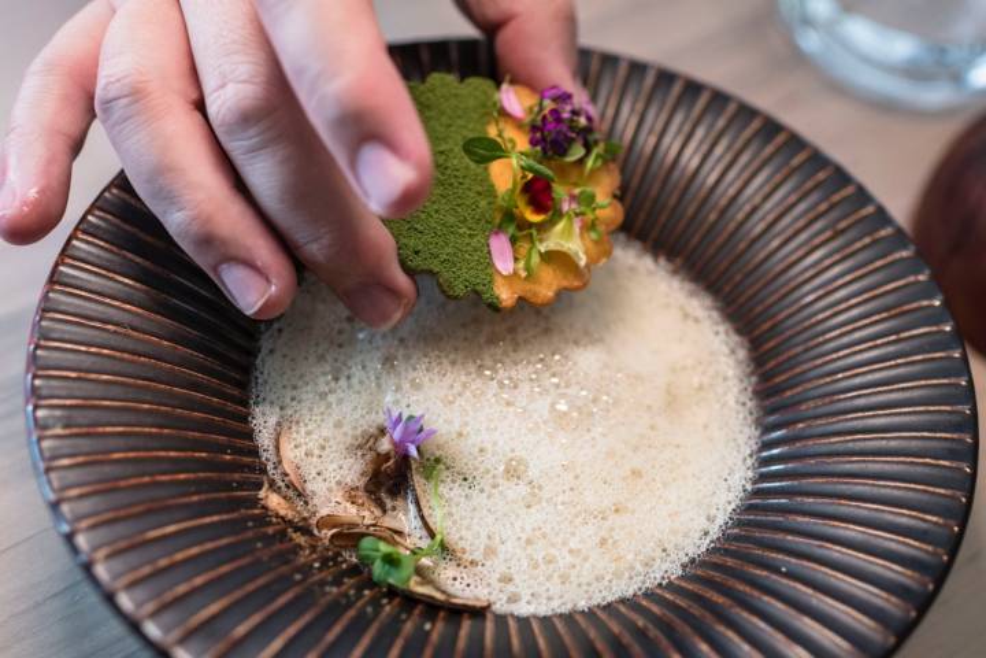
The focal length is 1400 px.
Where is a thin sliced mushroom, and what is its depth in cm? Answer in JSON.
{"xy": [360, 529], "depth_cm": 32.3}
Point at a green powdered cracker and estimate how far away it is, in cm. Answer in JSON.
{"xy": [453, 191], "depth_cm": 35.0}
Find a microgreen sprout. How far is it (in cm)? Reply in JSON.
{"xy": [396, 557], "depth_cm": 31.4}
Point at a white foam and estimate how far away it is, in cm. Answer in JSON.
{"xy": [537, 425], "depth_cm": 35.3}
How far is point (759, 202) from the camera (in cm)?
38.2
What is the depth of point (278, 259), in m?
0.320
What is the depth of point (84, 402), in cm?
30.6
